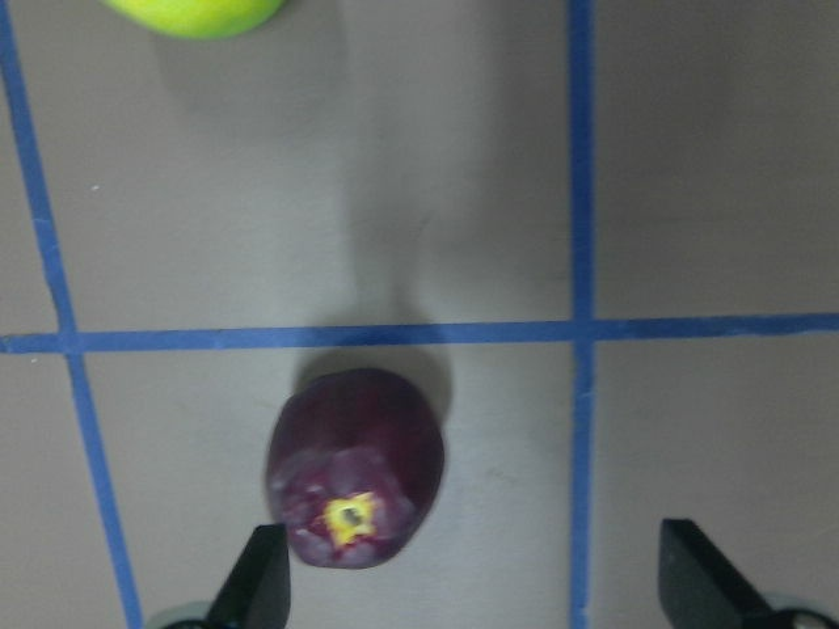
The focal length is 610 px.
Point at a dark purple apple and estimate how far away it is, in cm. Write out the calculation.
Location: (354, 472)
Edge pixels: (355, 370), (355, 568)
Span in pixels = 568 − 370 = 198 px
Real span ≈ 7.9 cm
Depth = focal length × real span / span in pixels = 610 × 7.9 / 198 = 24.3 cm
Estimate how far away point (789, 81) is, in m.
0.242
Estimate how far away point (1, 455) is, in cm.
30.1
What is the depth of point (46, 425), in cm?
29.6
